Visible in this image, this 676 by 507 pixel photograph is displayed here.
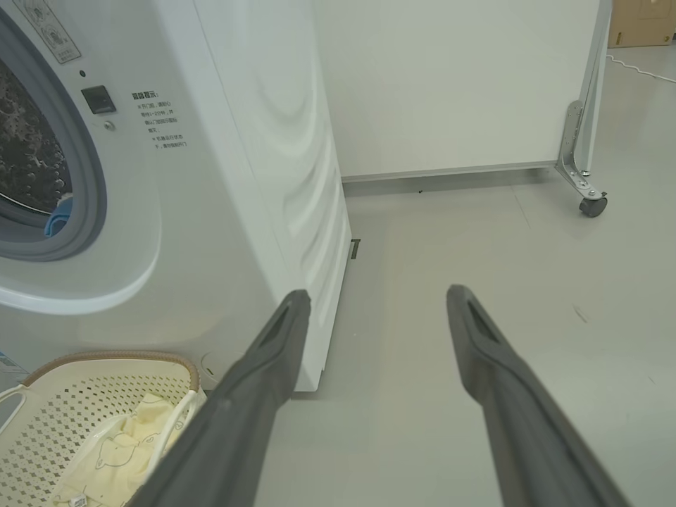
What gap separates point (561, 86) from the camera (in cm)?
79.3

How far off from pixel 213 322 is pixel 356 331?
283 mm

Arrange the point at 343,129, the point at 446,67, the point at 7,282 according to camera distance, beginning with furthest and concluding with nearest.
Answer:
the point at 343,129
the point at 446,67
the point at 7,282

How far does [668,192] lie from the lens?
81.4 centimetres

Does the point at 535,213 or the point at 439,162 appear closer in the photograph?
the point at 535,213

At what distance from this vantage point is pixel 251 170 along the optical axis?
1.208 ft

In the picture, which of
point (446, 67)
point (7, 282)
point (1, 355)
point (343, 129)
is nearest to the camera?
point (7, 282)

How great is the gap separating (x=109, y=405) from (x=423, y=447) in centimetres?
50.0

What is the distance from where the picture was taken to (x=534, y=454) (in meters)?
0.060

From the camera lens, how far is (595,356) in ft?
1.713

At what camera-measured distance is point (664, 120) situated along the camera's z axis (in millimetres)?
1150

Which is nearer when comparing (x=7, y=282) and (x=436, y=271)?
(x=7, y=282)

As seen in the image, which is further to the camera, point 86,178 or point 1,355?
point 1,355

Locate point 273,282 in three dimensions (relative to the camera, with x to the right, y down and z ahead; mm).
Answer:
(-72, 34, 414)

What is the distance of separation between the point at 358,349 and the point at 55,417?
0.471 m

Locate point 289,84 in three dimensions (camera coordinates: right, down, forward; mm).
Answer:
(-64, -223, 475)

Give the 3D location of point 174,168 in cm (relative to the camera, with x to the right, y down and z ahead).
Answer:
(-14.2, -7.4, 32.7)

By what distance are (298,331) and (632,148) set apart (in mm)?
1393

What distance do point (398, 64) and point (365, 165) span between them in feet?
0.876

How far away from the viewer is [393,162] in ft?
3.153

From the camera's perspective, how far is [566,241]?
0.748m

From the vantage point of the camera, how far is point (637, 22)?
2.019 metres

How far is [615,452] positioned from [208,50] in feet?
2.126
